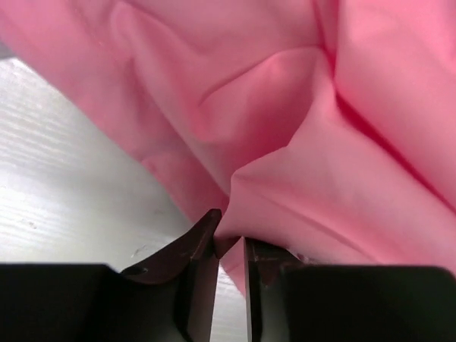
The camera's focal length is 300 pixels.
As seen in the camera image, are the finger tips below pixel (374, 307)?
no
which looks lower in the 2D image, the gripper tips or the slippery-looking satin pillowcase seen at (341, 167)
the gripper tips
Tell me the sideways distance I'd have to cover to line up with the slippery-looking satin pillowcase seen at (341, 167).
right 42 millimeters
